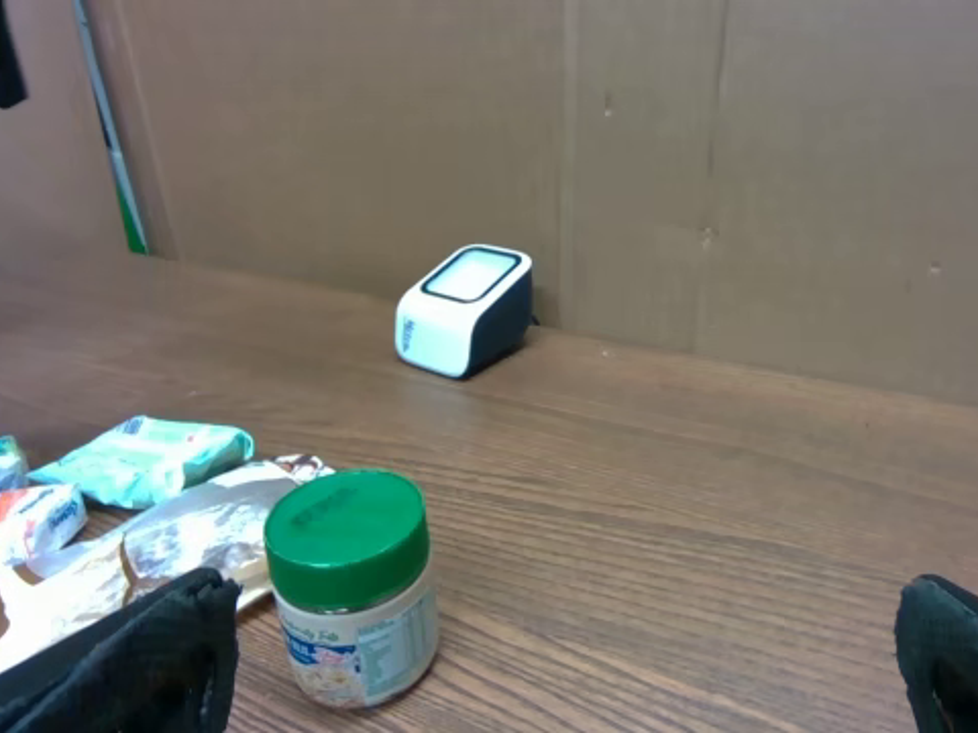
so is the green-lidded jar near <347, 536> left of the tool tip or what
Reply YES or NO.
YES
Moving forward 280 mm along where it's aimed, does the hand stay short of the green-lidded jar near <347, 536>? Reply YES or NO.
NO
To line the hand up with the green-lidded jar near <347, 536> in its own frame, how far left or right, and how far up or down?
96 mm to the left, 103 mm down
